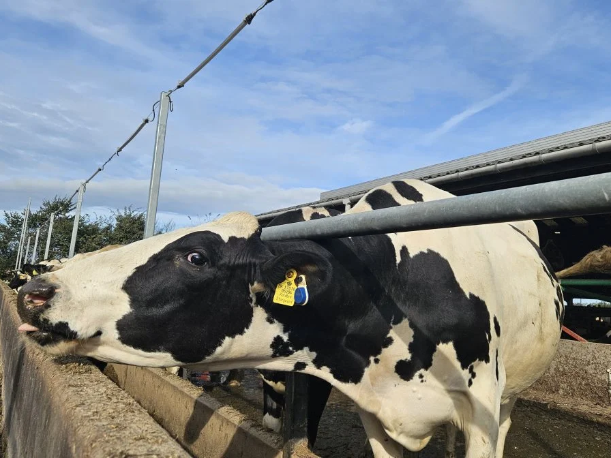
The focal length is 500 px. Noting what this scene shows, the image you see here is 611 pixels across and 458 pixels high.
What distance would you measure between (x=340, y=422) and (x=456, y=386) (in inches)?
120

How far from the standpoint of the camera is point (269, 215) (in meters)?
12.7

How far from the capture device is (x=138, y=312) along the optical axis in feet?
7.06

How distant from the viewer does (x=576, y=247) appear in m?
10.6

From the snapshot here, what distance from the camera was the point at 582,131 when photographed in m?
8.03

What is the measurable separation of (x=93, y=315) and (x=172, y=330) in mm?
332

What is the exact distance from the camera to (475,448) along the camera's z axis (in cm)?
258

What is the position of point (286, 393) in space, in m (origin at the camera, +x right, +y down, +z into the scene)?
(-0.12, 1.04, 3.18)

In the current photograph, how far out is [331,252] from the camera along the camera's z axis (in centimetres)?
254

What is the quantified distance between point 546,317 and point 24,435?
3549 millimetres

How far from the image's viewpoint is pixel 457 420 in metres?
2.67

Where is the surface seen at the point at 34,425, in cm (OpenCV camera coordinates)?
(-140, 102, 266)

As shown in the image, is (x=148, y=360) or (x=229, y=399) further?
(x=229, y=399)

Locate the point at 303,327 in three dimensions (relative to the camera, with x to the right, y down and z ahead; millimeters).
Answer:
(-7, 492, 2499)

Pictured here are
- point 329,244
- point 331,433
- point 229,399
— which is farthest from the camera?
point 229,399

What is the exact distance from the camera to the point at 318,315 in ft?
8.19

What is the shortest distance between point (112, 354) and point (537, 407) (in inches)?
206

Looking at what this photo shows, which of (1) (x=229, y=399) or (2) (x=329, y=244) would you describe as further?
(1) (x=229, y=399)

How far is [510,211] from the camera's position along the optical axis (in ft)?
3.94

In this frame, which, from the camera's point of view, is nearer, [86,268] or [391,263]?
[86,268]

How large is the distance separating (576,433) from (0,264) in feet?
175

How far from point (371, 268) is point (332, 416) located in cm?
354

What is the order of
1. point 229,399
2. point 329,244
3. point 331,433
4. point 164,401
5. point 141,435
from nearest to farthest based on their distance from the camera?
1. point 141,435
2. point 329,244
3. point 164,401
4. point 331,433
5. point 229,399
